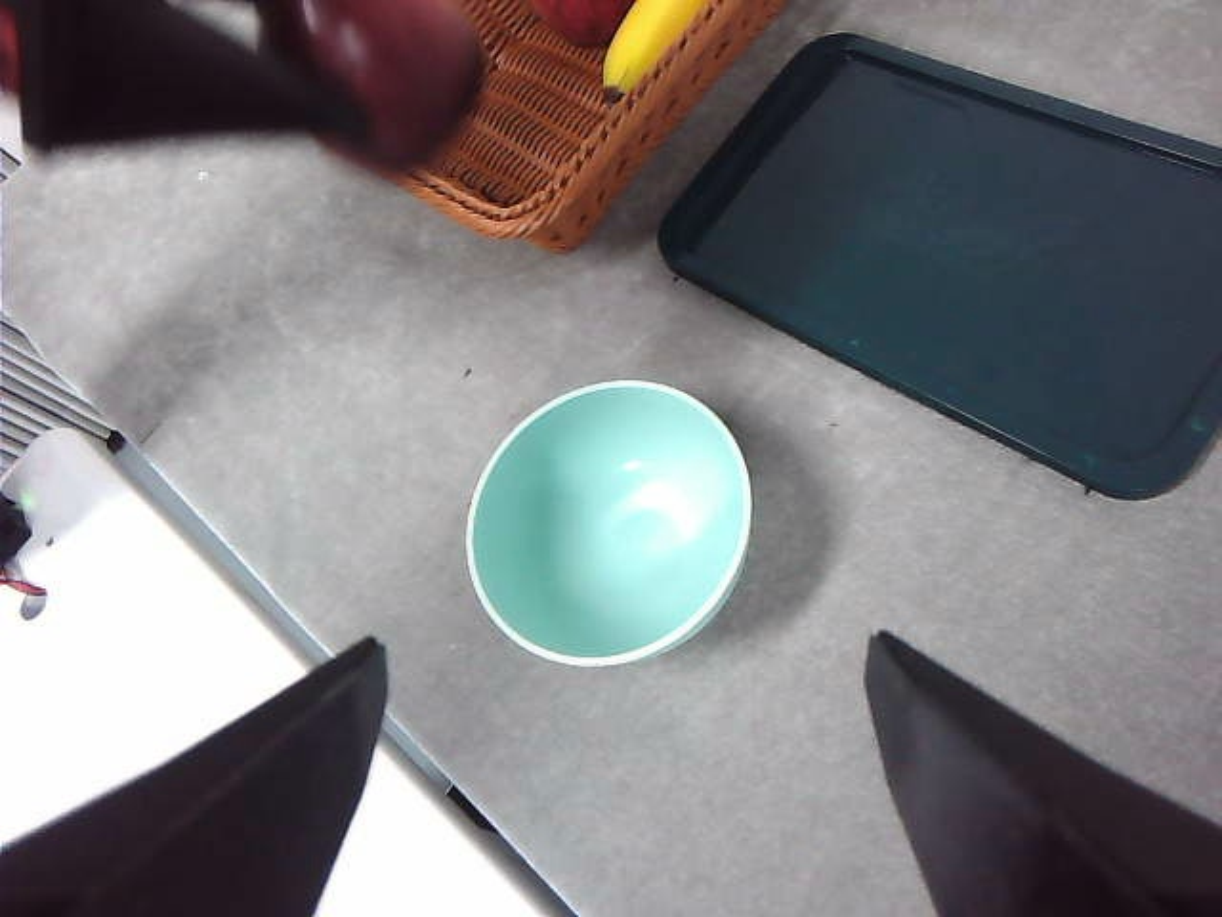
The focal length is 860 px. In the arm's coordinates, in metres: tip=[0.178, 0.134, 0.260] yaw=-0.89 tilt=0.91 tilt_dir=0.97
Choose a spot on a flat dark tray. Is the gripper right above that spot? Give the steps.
Flat dark tray: at (965, 247)
Going straight down, the gripper lands at: (842, 823)
Gap right in the image ≈ 0.084 m
Gap up in the image ≈ 0.240 m
Image right, in the arm's axes = (cos(yaw), sin(yaw)) = (cos(-0.89), sin(-0.89)) = (0.629, -0.777)
Image up, in the arm's axes = (-sin(yaw), cos(yaw)) = (0.777, 0.629)
Move = gap right * image right + gap up * image up = 0.084 * (0.629, -0.777) + 0.240 * (0.777, 0.629) = (0.239, 0.086) m
Target = tip + move = (0.178, 0.134) + (0.239, 0.086) = (0.417, 0.220) m
Distance to move = sqrt(0.239^2 + 0.086^2) = 0.254 m
Lined up (within 0.02 m)? 0.254 >= 0.02, so no
